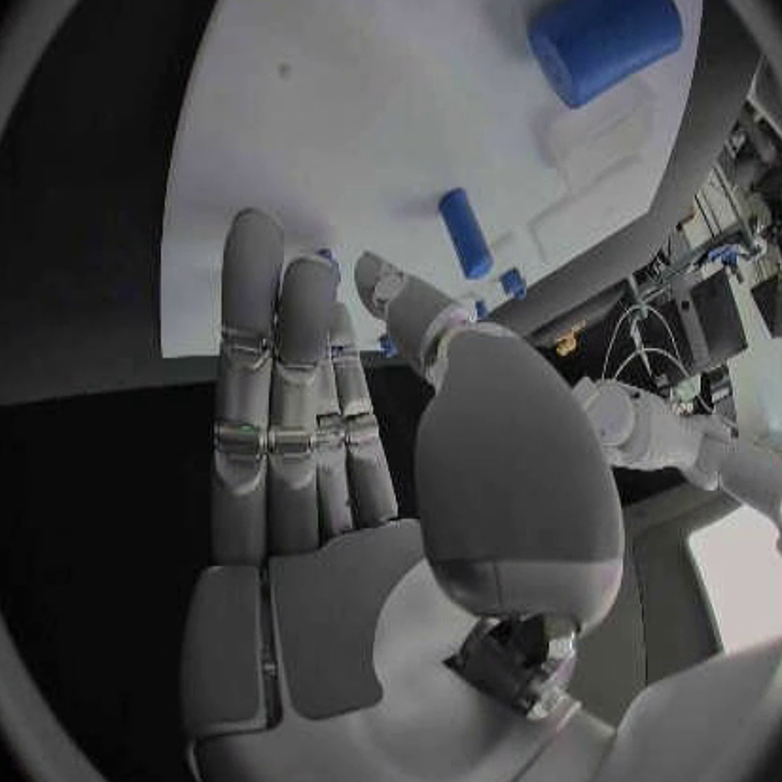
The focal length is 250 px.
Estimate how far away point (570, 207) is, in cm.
16.7
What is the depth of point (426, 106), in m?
0.086
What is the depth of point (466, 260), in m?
0.119
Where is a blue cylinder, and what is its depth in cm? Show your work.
Pixel: (466, 235)
Endpoints: (449, 191), (482, 276)
Size in the image = √((482 - 449)² + (276 - 191)²) = 91 px
Physical size ≈ 4.4 cm
Distance from the camera = focal length × physical size / size in the image = 250 × 4.4 / 91 = 12.1 cm
